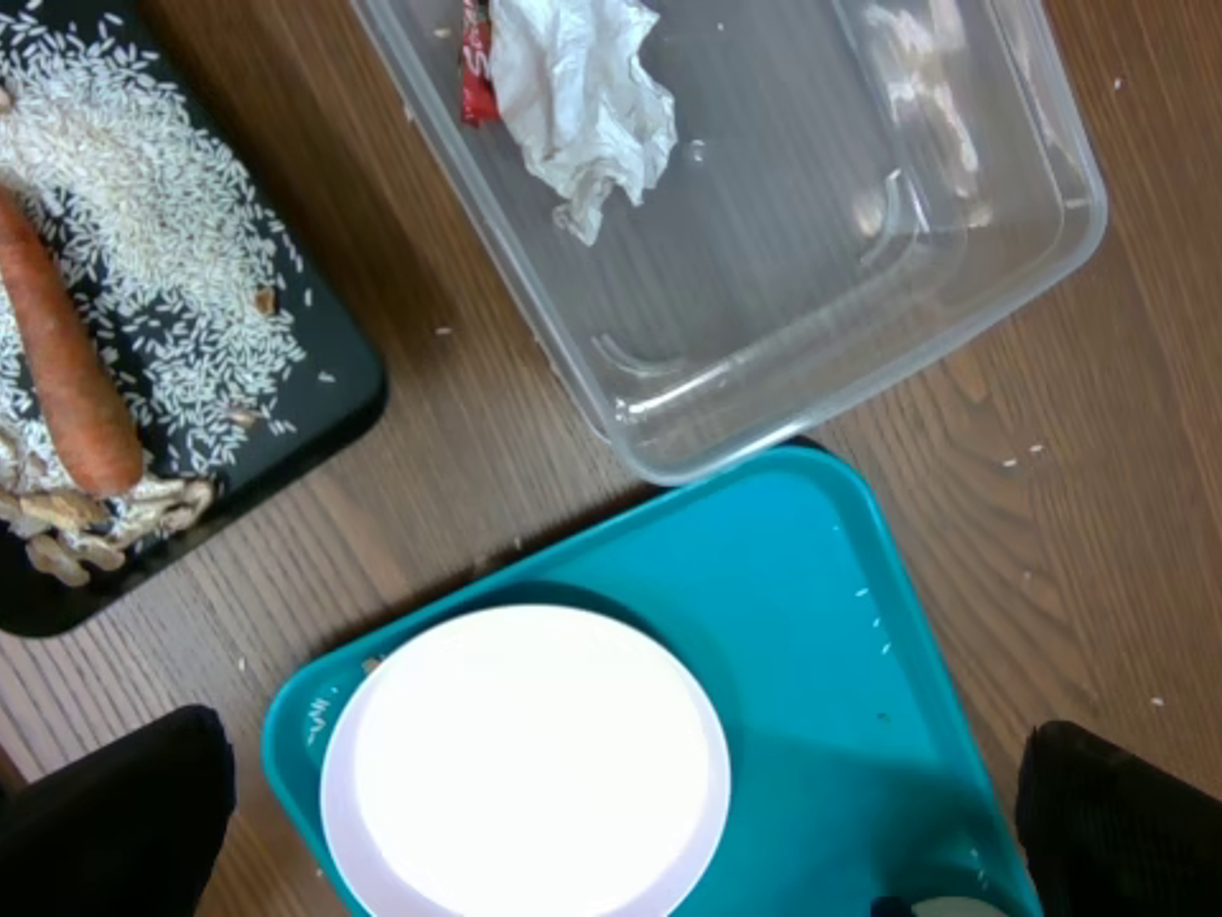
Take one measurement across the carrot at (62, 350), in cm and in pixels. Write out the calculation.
True span ≈ 12.3 cm
Edge pixels: (2, 188), (116, 493)
Span in the image = √((116 - 2)² + (493 - 188)²) = 326 px
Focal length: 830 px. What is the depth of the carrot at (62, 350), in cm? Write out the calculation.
Depth = focal length × true span / span in the image = 830 × 12.3 / 326 = 31.3 cm
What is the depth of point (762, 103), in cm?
35.2
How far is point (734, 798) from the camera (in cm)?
41.4
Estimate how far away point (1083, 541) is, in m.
0.415
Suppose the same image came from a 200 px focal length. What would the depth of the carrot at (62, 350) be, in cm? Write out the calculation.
Depth = focal length × true span / span in the image = 200 × 12.3 / 326 = 7.5 cm
